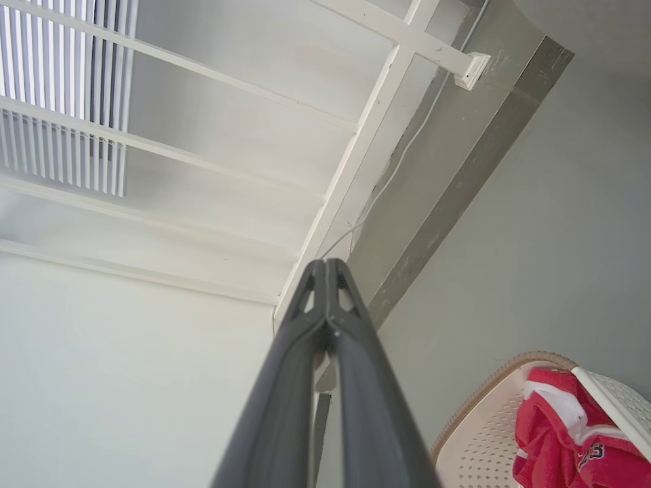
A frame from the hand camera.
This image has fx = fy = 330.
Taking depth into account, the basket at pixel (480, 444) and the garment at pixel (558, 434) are 11.8 cm apart.
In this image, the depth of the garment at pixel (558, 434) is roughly 34.0 cm.
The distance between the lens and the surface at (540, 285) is 53.2 cm.
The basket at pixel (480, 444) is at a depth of 43.1 cm.
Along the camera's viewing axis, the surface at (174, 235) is 98.4 cm out.
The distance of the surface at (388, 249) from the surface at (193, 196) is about 61.1 cm.
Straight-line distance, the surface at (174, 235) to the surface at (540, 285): 91.7 cm.
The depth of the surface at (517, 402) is 40.8 cm.
